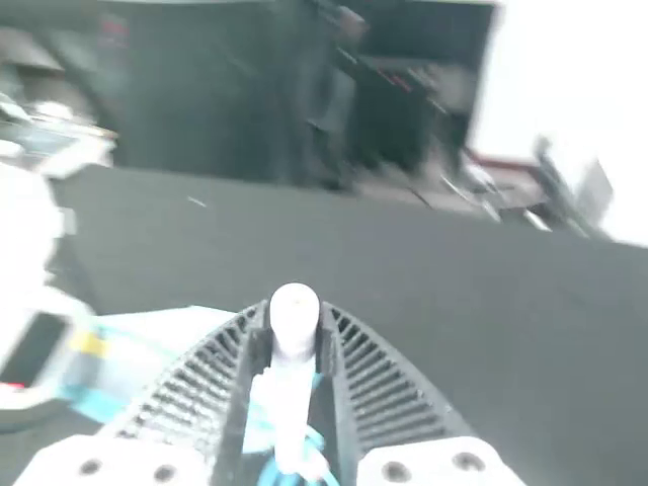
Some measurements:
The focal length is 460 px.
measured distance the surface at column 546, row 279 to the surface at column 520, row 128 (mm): 1357
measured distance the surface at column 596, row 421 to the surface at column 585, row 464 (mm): 36
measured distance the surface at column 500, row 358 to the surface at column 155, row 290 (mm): 328
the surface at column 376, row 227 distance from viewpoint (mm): 508
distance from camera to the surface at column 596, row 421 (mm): 343
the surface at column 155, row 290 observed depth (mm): 461
